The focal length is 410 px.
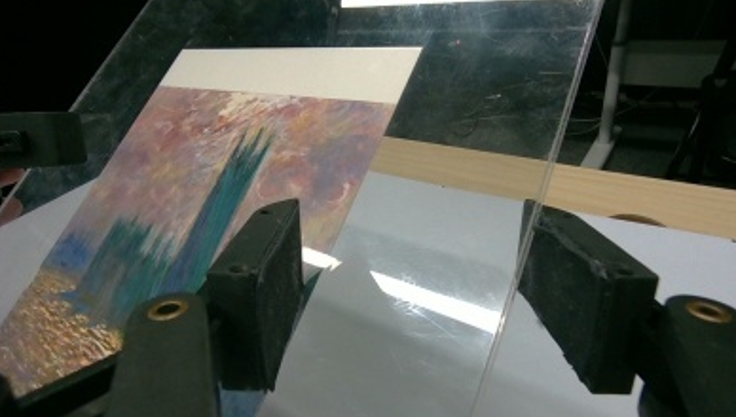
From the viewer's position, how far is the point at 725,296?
225 millimetres

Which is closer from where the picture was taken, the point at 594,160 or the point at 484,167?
the point at 484,167

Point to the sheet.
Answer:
(469, 76)

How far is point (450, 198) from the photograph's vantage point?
0.458ft

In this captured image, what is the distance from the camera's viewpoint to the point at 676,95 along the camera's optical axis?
5.357 feet

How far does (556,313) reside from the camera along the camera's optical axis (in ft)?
0.276

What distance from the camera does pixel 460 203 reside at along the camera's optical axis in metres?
0.135

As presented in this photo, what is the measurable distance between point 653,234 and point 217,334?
0.297 meters

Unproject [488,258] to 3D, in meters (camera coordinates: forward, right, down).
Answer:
(0.114, 0.034, 0.014)

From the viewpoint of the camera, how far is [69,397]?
62mm

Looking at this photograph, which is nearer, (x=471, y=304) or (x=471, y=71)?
(x=471, y=304)

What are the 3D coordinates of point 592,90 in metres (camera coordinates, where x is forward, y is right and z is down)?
(1.815, 1.008, -0.532)

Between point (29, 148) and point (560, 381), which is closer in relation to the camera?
point (29, 148)

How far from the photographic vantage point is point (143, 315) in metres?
0.065

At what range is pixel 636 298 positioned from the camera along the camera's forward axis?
68mm

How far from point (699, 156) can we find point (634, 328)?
935 millimetres

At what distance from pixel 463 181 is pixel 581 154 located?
156.8cm

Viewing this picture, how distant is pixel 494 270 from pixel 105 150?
0.203 meters
